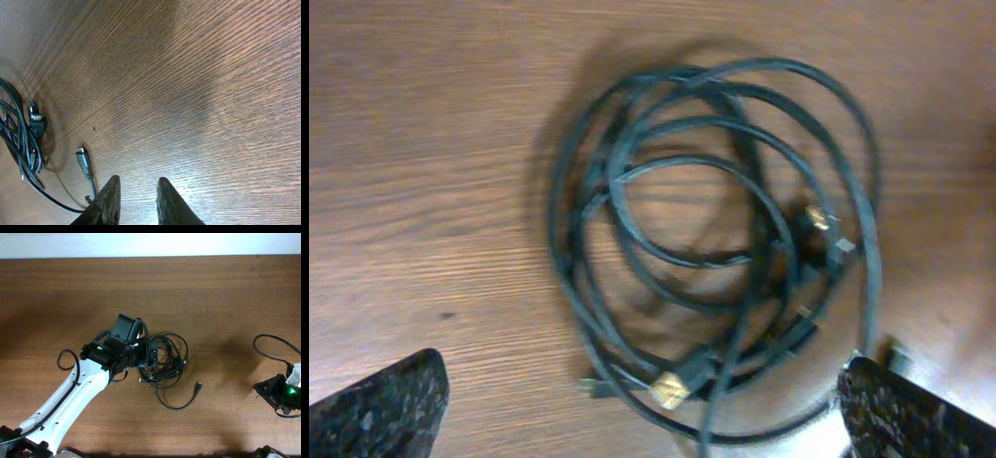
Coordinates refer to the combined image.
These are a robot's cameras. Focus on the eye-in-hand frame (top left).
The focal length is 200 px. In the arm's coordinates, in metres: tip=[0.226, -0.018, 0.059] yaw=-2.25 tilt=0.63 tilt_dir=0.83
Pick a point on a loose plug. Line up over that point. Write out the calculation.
Loose plug: at (83, 159)
Where the gripper would land: (198, 129)
Gap right in the picture ≈ -0.135 m
Gap up in the picture ≈ -0.081 m
Picture right, in the arm's axes = (cos(yaw), sin(yaw)) = (cos(-2.25), sin(-2.25)) = (-0.628, -0.778)
Picture up, in the arm's axes = (-sin(yaw), cos(yaw)) = (0.778, -0.628)
Move = gap right · picture right + gap up · picture up = -0.135 · (-0.628, -0.778) + (-0.081) · (0.778, -0.628) = (0.022, 0.156) m
New position = tip + move = (0.226, -0.018) + (0.022, 0.156) = (0.248, 0.138) m
Distance to move = √(0.022² + 0.156²) = 0.158 m
Lined up before the move (within 0.02 m)? 0.158 ≥ 0.02, so no
